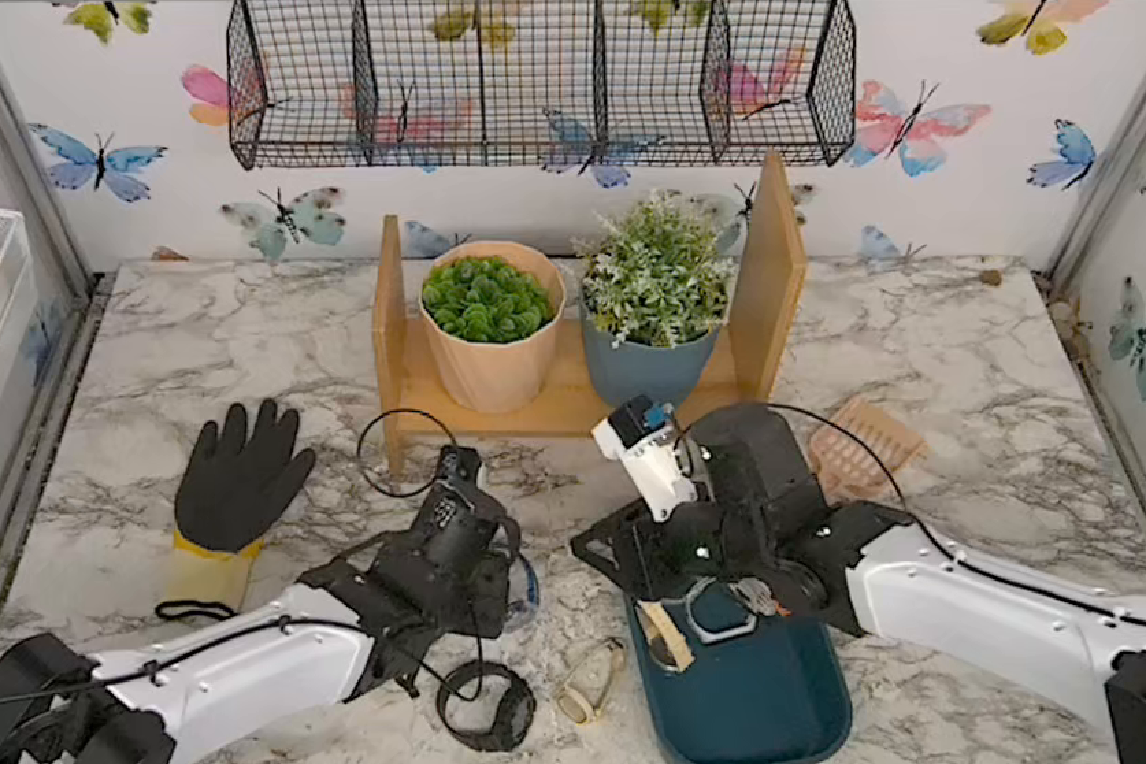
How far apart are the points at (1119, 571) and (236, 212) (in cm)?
100.9
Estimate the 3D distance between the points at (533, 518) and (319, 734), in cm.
28.3
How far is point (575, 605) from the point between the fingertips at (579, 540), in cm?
12.8
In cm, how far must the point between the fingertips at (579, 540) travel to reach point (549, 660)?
13.5
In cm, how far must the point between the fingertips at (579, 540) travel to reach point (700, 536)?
13.9
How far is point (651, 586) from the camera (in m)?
0.768
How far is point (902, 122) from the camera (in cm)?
112.4
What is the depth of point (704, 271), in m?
0.894
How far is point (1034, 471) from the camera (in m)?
1.056
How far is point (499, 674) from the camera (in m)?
0.905
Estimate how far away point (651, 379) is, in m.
1.026
